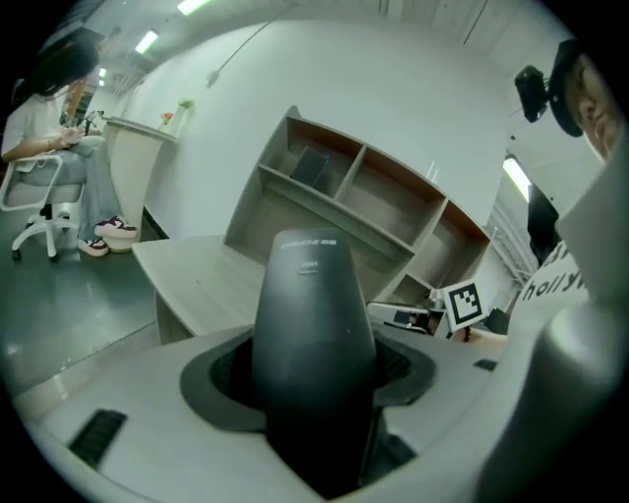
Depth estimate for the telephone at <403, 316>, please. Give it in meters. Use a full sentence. Measured from the camera, the telephone at <403, 316> is 0.212m away.
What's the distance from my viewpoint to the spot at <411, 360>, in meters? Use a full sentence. Looking through the camera, the spot at <411, 360> is about 0.054m away.
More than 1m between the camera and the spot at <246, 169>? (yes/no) No.
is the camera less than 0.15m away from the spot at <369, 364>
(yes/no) Yes.
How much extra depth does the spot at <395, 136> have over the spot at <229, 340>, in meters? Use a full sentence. How much farther the spot at <395, 136> is than the spot at <229, 340> from the camera: 0.401m.
